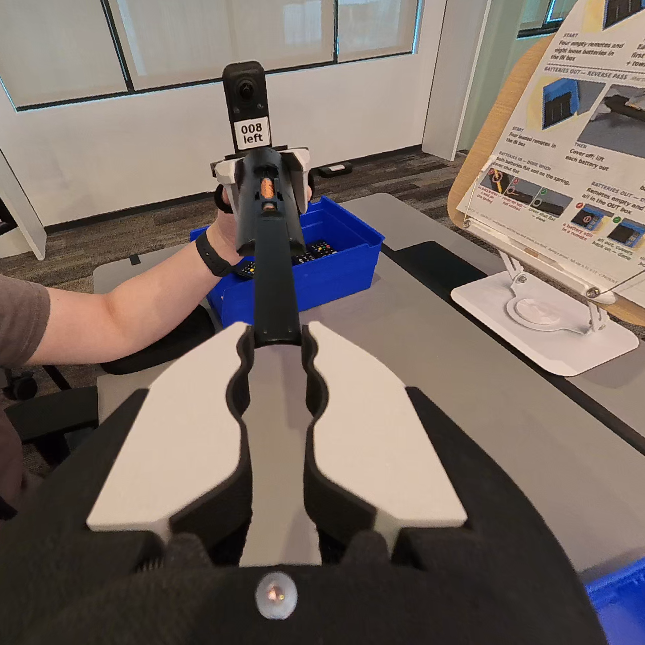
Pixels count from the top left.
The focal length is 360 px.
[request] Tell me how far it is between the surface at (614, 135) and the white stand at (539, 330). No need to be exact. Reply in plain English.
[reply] Close to 0.26 metres.
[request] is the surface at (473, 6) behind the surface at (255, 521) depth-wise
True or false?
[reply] true
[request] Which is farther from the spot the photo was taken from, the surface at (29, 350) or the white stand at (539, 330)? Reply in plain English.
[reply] The white stand at (539, 330) is further.
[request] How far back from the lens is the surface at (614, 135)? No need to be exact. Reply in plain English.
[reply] I'd estimate 0.44 metres.
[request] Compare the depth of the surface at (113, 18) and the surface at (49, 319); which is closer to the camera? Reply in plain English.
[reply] It's the surface at (49, 319).
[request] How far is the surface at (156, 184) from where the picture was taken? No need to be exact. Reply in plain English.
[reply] 2.68 metres, roughly.
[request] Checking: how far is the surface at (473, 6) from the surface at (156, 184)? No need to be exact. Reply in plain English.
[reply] Around 2.63 metres.
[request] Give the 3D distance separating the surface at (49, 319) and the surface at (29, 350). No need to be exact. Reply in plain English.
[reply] roughly 0.05 metres
